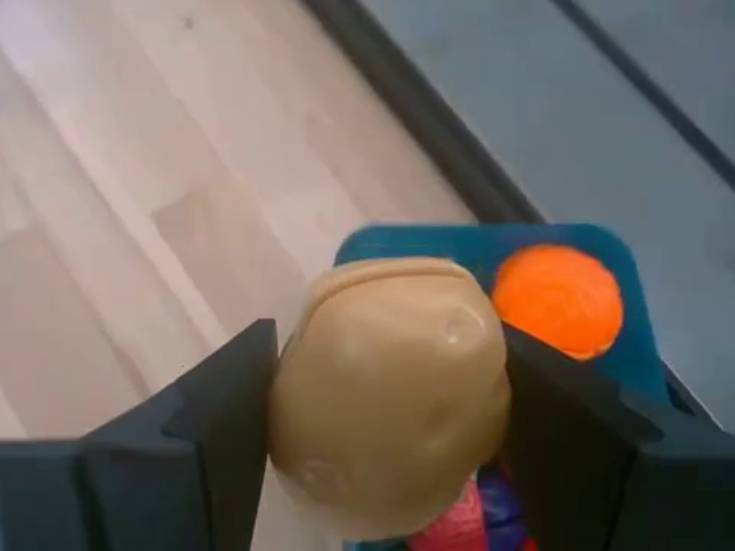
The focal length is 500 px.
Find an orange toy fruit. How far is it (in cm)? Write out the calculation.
Location: (556, 290)
Opposite edges: (501, 266), (621, 326)
Apparent size = √((621 - 501)² + (326 - 266)²) = 134 px
Real size ≈ 5.3 cm
Distance = focal length · real size / apparent size = 500 · 5.3 / 134 = 19.8 cm
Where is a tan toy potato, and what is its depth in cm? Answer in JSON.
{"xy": [389, 400], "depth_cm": 8.0}
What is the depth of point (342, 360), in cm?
8.1
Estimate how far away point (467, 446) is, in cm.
8.5
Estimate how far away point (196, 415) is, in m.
0.063
